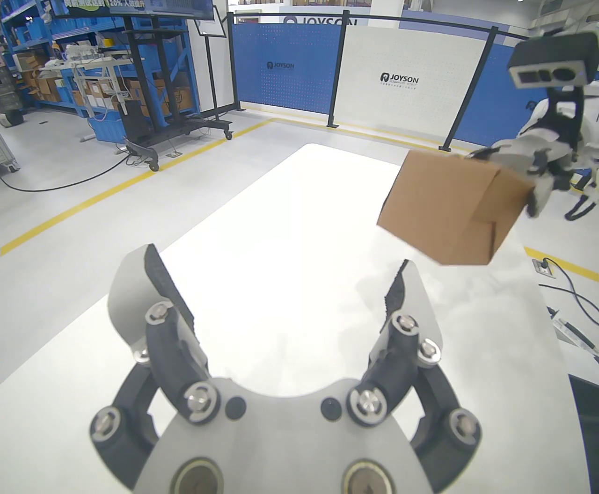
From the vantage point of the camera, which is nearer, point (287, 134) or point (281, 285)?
point (281, 285)

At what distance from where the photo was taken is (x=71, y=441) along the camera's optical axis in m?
0.172

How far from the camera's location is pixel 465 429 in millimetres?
61

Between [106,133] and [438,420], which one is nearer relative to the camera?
[438,420]

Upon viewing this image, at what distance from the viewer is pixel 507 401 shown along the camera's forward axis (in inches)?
9.02

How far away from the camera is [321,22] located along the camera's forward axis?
93.97 inches

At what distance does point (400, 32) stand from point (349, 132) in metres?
1.076

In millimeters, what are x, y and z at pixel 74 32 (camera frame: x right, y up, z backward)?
(-1896, 1961, -1707)

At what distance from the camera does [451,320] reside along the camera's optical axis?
0.306 m

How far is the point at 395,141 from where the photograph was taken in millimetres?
2696

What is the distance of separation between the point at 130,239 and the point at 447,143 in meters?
3.225

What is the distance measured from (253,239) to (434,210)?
0.896ft

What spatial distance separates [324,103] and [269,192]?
3013mm

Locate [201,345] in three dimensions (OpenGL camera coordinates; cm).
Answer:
(-9.5, -10.6, -24.8)

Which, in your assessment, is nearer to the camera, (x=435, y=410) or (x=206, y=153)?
(x=435, y=410)

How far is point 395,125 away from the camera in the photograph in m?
2.657

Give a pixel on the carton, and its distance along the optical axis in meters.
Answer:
[451, 211], 0.178 meters

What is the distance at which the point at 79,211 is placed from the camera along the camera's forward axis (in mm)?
1431
